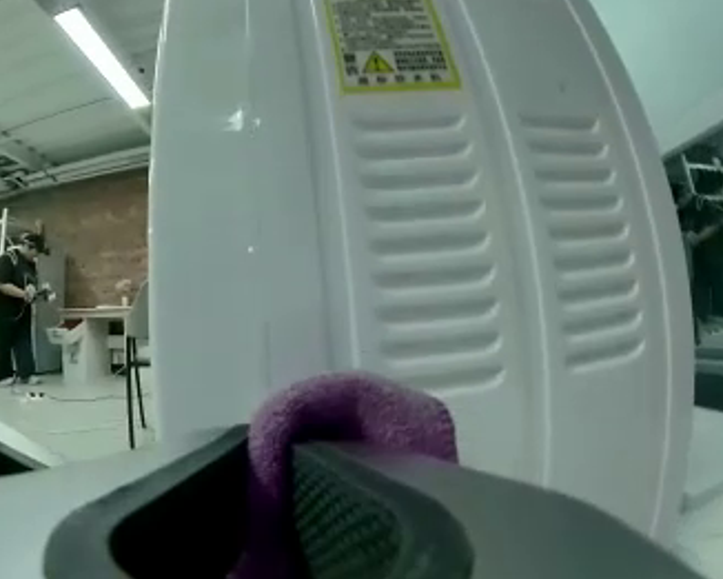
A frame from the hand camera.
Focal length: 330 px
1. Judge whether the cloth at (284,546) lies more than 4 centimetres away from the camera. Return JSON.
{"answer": true}
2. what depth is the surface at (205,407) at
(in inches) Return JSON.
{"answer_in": 4.7}
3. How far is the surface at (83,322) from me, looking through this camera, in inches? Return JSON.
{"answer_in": 103.0}
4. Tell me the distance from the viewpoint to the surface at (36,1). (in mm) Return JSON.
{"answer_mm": 1040}
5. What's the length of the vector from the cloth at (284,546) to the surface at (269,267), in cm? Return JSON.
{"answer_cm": 10.0}
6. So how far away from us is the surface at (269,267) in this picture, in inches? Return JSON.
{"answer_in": 5.0}
